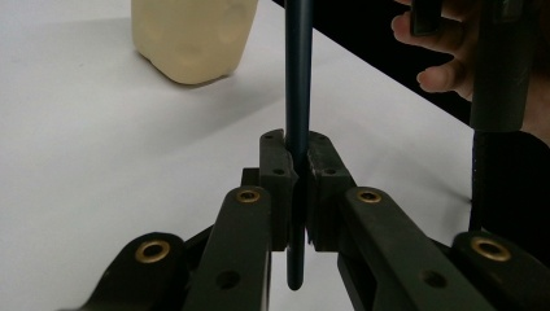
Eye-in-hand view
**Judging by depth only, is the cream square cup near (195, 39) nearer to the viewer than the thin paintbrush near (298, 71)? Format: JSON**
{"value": false}

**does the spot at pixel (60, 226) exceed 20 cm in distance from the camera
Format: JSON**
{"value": false}

